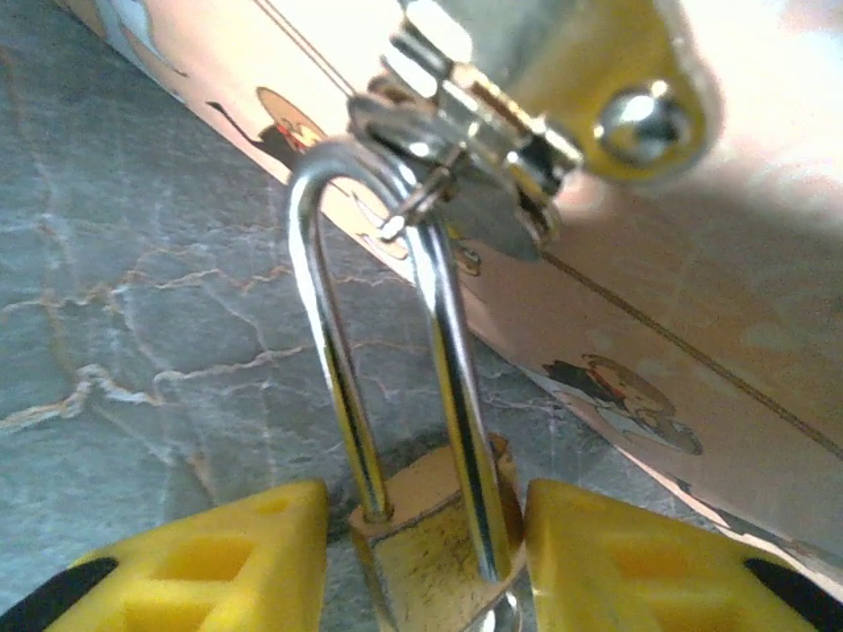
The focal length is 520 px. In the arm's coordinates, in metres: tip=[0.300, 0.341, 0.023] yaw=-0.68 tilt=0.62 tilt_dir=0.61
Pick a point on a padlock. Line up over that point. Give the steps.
Padlock: at (437, 529)
Going straight down, the gripper lands at: (428, 505)
Offset right in the image ~ 0.000 m
Offset up in the image ~ -0.001 m
Image right, in the arm's axes = (cos(yaw), sin(yaw)) = (cos(-0.68), sin(-0.68)) = (0.778, -0.629)
Image up, in the arm's axes = (-sin(yaw), cos(yaw)) = (0.629, 0.778)
Move = offset right * image right + offset up * image up = 0.000 * (0.778, -0.629) + (-0.001) * (0.629, 0.778) = (-0.001, -0.001) m
New position = tip + move = (0.300, 0.341) + (-0.001, -0.001) = (0.299, 0.340) m
Distance to move = sqrt((-0.001)**2 + (-0.001)**2) = 0.001 m
Lined up to begin with (within 0.02 m)? 0.001 < 0.02, so yes
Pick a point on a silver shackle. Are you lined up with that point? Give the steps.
Silver shackle: at (364, 161)
Going straight down, the gripper lands at: (428, 505)
Offset right in the image ~ -0.016 m
Offset up in the image ~ 0.044 m
Image right, in the arm's axes = (cos(yaw), sin(yaw)) = (cos(-0.68), sin(-0.68)) = (0.778, -0.629)
Image up, in the arm's axes = (-sin(yaw), cos(yaw)) = (0.629, 0.778)
Move = offset right * image right + offset up * image up = -0.016 * (0.778, -0.629) + 0.044 * (0.629, 0.778) = (0.015, 0.044) m
New position = tip + move = (0.300, 0.341) + (0.015, 0.044) = (0.315, 0.385) m
Distance to move = sqrt(0.015**2 + 0.044**2) = 0.046 m
Lined up (within 0.02 m)? 0.046 >= 0.02, so no
